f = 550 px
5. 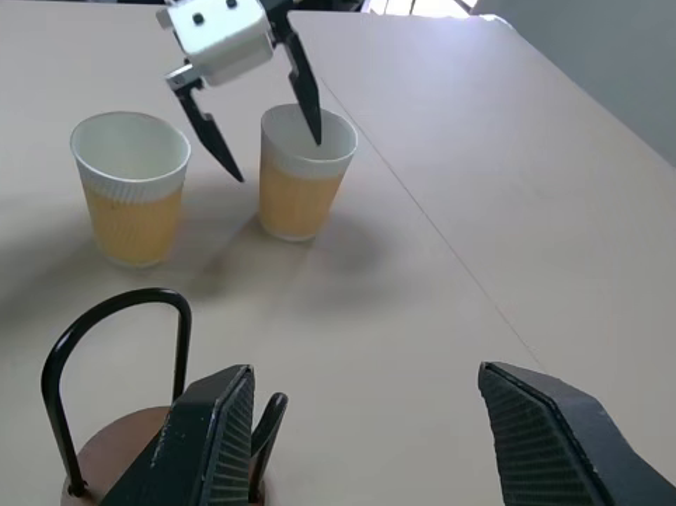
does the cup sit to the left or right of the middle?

left

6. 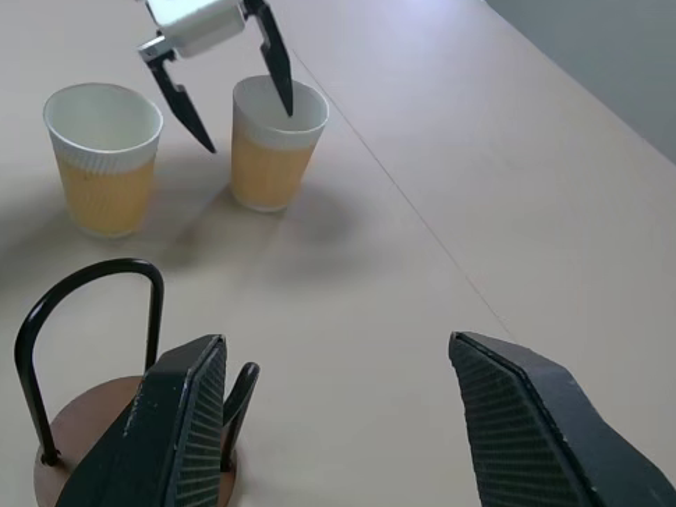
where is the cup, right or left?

left

